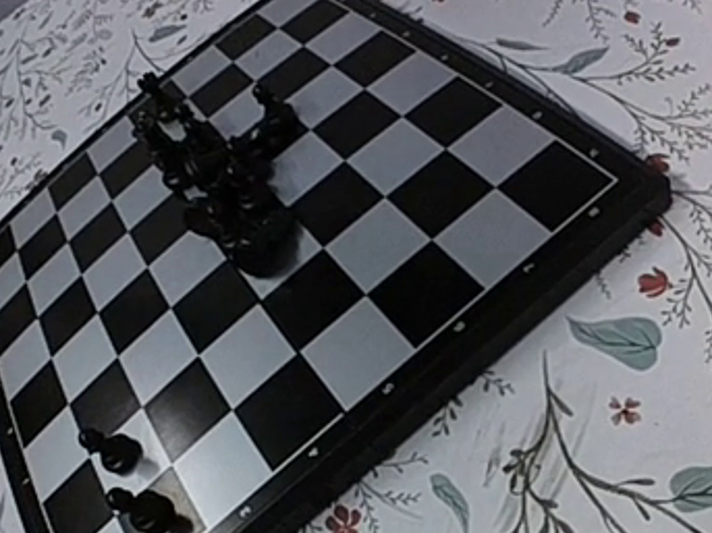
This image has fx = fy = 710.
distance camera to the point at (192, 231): 0.315 m.
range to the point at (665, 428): 0.205 m.
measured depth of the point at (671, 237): 0.241 m.
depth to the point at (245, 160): 0.315 m.
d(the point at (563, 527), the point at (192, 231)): 0.203 m.
